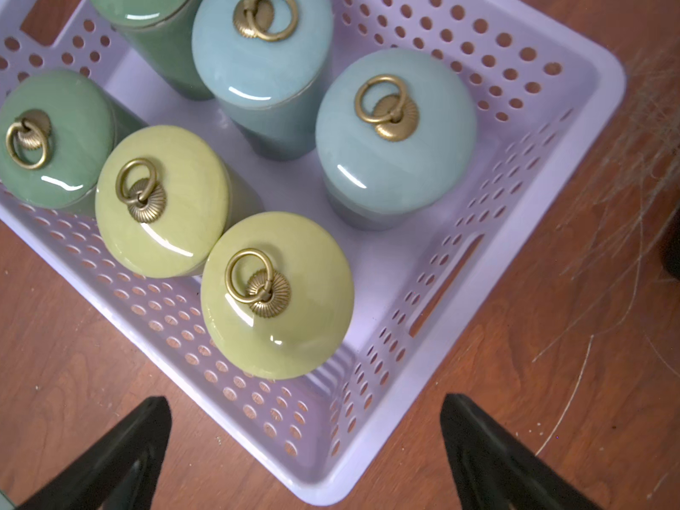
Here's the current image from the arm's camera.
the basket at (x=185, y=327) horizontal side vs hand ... Left
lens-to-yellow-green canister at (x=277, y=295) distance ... 5 inches
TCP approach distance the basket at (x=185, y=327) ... 3 inches
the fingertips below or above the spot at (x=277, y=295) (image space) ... Below
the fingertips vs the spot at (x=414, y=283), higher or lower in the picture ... Lower
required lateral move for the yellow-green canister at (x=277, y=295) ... Left
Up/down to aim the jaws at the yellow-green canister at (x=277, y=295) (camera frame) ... Up
